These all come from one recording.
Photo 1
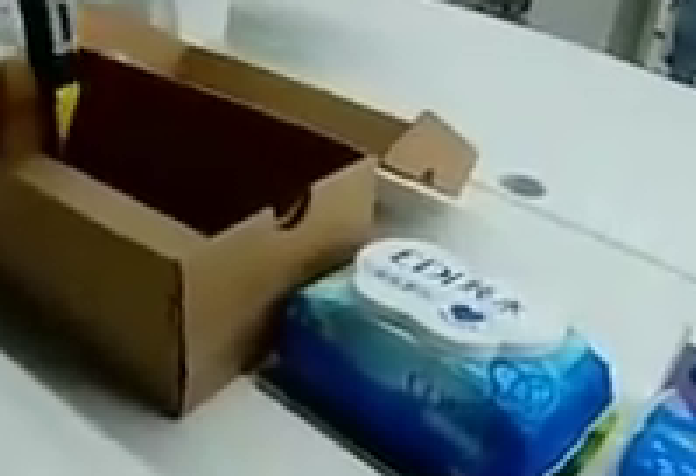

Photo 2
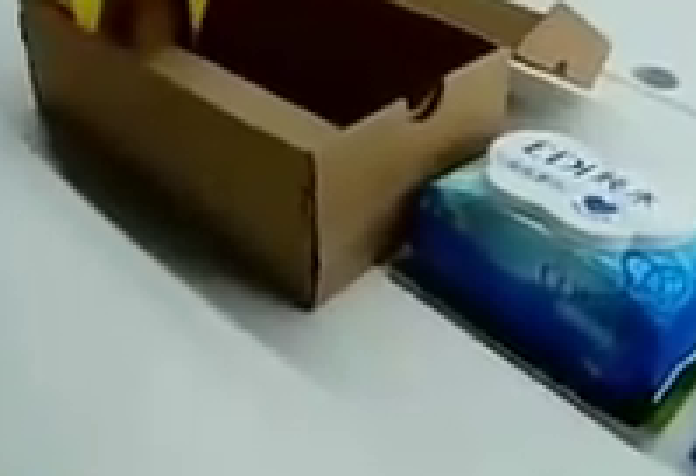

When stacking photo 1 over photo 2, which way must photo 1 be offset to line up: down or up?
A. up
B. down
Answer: A
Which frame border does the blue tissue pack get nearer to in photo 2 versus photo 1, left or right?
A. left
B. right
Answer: B
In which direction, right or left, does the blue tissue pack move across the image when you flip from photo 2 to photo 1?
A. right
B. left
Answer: B
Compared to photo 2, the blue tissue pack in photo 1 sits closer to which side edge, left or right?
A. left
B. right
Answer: A
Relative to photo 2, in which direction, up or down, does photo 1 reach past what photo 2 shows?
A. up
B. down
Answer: A
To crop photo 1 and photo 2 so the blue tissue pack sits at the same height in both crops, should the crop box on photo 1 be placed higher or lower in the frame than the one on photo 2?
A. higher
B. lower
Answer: B
